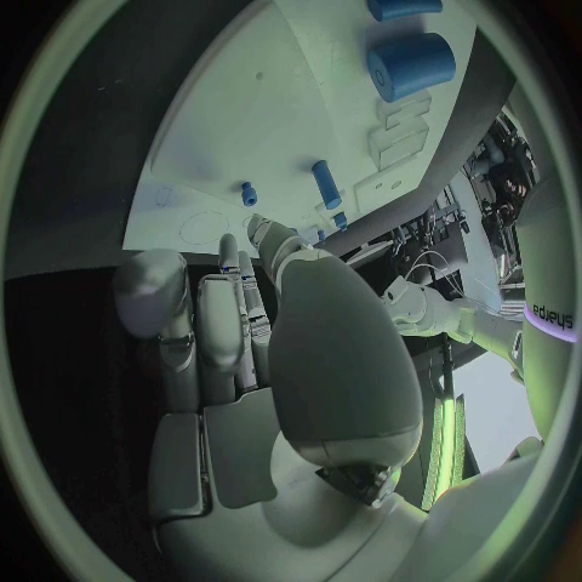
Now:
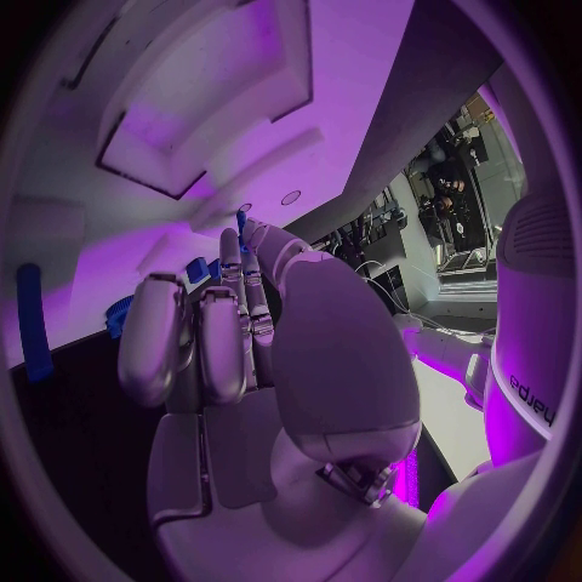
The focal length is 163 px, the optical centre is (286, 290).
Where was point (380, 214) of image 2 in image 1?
[442, 215]
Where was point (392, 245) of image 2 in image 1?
[454, 248]
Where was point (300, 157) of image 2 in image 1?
[406, 165]
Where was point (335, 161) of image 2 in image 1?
[417, 167]
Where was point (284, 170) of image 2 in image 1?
[399, 170]
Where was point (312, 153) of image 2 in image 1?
[411, 163]
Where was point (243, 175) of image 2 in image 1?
[385, 169]
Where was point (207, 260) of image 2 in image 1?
[343, 216]
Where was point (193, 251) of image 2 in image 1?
[344, 205]
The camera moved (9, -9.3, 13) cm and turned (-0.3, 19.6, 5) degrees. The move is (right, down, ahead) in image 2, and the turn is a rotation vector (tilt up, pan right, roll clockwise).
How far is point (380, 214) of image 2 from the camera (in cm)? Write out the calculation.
In image 1: (442, 215)
Lens distortion: too large to triangulate
Depth by eye: about 127.0 cm
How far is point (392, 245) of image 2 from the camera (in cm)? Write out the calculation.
In image 1: (454, 248)
Lens distortion: too large to triangulate
Depth by eye: about 134.2 cm
